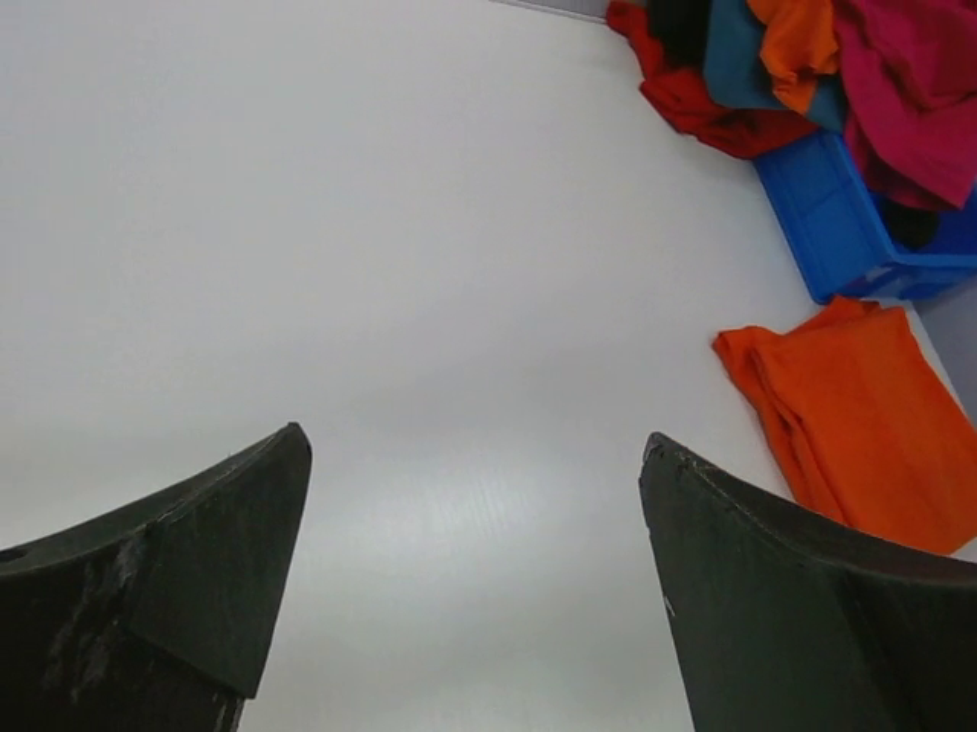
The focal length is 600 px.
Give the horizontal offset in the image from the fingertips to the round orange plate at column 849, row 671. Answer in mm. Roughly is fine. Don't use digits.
not in frame
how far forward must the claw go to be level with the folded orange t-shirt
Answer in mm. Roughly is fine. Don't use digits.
one hundred seventy-five millimetres
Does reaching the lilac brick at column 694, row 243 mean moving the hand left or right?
lilac brick not visible
